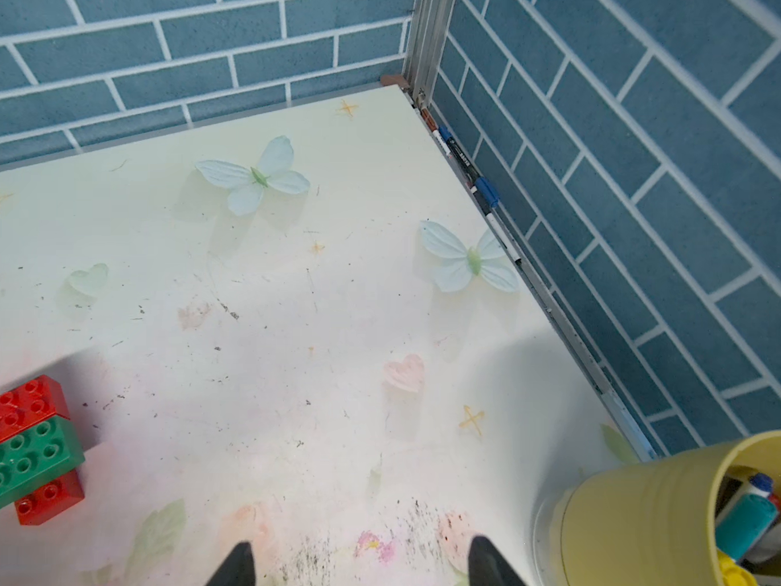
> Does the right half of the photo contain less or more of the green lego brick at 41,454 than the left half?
less
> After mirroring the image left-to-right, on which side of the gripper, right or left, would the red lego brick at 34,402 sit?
right
